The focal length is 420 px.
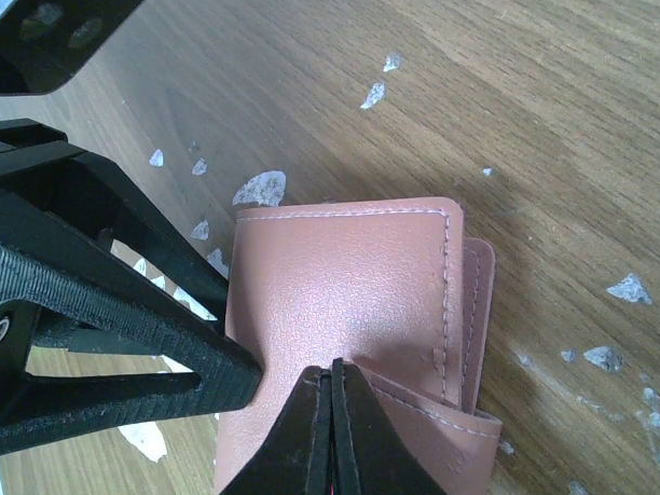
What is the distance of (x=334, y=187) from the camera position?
134 millimetres

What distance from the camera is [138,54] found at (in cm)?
21.7

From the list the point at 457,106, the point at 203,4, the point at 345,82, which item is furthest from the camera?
the point at 203,4

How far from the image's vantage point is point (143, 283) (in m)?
0.103

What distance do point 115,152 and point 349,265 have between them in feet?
0.571

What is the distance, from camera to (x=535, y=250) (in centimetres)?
9.8

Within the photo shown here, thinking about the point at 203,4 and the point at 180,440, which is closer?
the point at 180,440

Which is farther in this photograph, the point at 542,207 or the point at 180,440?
the point at 180,440

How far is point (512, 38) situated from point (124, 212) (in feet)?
0.392

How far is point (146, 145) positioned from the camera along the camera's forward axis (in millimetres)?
204

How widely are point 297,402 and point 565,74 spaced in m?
0.094

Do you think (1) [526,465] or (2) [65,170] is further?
(2) [65,170]

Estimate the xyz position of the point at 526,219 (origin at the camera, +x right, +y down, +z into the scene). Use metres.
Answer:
(0.047, -0.007, 0.099)

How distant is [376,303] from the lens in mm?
100

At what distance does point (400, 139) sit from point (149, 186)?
0.130m

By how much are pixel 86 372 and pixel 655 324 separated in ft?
0.777

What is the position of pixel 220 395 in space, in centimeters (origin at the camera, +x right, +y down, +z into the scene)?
(-3.0, 4.0, 11.5)

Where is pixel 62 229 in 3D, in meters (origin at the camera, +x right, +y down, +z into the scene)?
(-0.061, -0.004, 0.095)

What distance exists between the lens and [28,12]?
82 millimetres

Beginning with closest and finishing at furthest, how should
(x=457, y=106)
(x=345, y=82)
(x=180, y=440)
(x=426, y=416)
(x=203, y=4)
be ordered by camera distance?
(x=426, y=416) < (x=457, y=106) < (x=345, y=82) < (x=180, y=440) < (x=203, y=4)

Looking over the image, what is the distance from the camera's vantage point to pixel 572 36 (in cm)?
9.7

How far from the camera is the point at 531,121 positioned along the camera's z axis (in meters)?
0.101

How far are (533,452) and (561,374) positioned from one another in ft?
0.062
